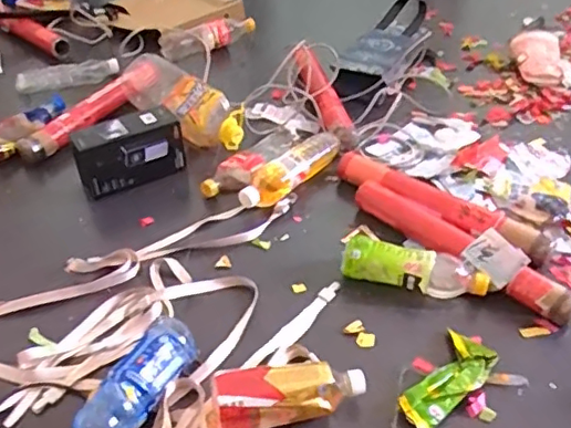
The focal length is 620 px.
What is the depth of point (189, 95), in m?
1.188
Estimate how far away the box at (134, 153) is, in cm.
110.4
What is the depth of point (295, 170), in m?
1.062
